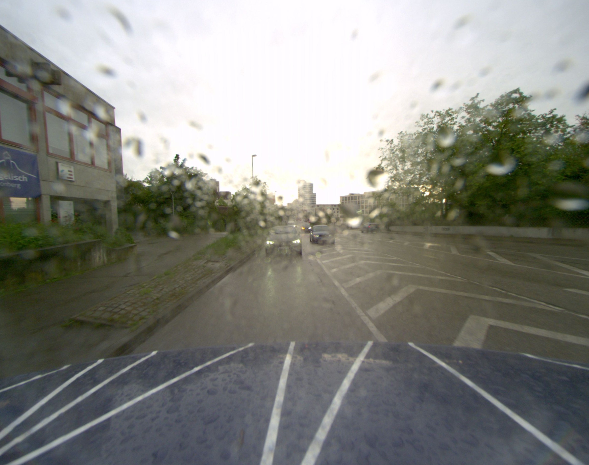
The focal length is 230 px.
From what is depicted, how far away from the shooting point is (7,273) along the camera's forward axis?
15.4 feet

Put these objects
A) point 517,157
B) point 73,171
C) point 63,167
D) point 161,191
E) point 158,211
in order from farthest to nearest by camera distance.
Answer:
point 158,211 → point 161,191 → point 517,157 → point 73,171 → point 63,167

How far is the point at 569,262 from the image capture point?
27.0ft

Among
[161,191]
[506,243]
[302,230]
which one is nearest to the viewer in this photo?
[506,243]

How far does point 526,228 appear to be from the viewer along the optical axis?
16408 mm

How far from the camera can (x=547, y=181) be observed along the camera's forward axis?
16.8 m

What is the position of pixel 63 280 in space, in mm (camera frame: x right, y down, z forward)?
(-6045, 1245, 6023)

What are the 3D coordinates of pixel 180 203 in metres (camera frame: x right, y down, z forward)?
(-11.50, -2.97, 23.06)

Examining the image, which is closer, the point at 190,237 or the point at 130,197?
the point at 190,237

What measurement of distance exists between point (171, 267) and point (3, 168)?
18.6ft

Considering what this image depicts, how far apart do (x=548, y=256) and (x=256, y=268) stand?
12.0 m

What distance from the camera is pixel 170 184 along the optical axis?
22.7m

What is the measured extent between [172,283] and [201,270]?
125 cm

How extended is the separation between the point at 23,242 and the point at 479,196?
85.4 ft

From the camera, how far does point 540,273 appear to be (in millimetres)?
6782

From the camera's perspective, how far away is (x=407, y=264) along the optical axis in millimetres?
8657

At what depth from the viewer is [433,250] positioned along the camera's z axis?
1256cm

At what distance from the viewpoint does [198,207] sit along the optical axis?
24.6 m

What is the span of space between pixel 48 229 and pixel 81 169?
4520mm

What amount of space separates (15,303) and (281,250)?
27.3 feet

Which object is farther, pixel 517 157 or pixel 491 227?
pixel 491 227

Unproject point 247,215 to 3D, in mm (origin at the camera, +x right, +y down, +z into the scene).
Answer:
(-4042, -1450, 19693)
